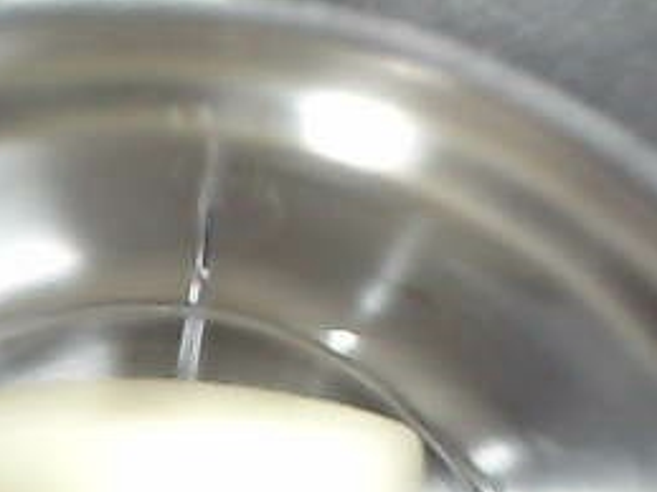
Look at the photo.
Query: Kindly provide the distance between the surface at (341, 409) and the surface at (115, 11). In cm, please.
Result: 4.6 cm
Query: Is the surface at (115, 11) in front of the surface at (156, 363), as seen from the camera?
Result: yes
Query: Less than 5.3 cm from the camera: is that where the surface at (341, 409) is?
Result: no
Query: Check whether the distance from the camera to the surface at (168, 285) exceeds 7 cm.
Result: yes
